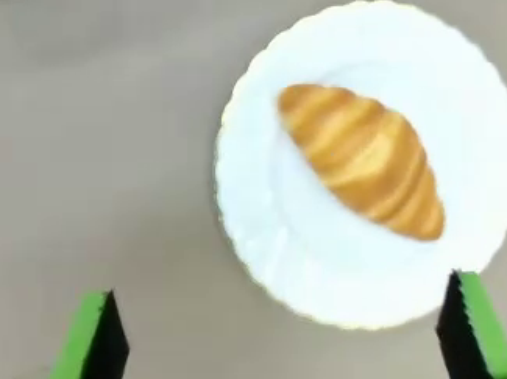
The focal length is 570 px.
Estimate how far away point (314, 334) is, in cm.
39.6
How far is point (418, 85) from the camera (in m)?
0.384
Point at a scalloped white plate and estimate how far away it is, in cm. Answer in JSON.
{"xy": [342, 270], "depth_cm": 38.5}
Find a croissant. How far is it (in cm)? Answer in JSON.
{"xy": [367, 153], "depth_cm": 34.1}
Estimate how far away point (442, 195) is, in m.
0.390
